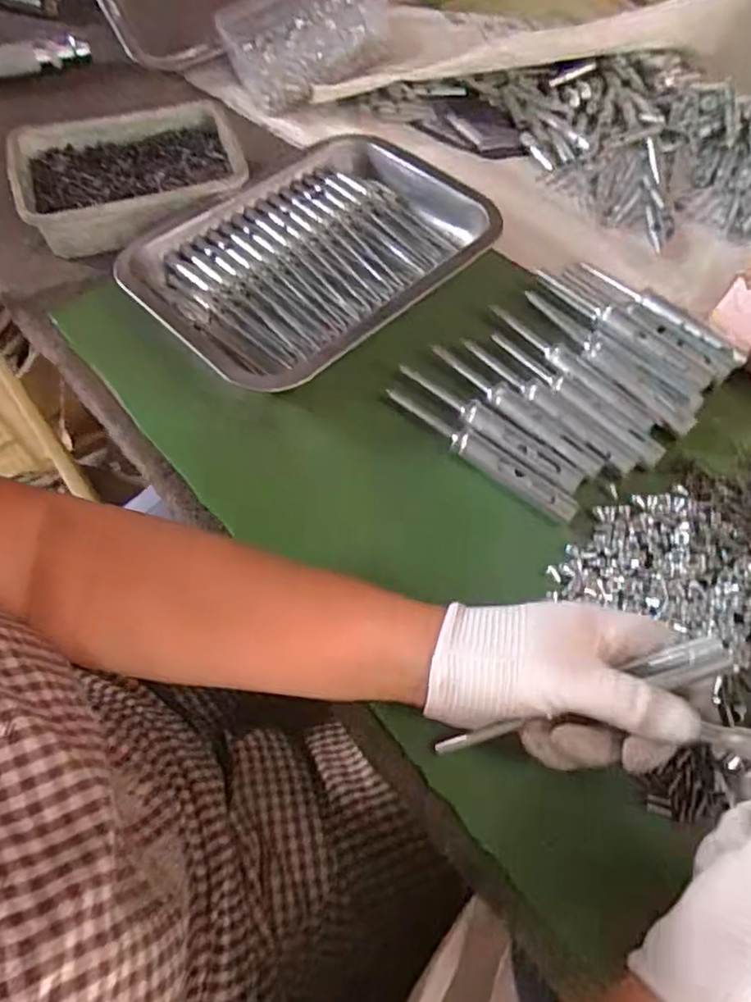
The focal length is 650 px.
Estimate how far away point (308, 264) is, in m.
0.473
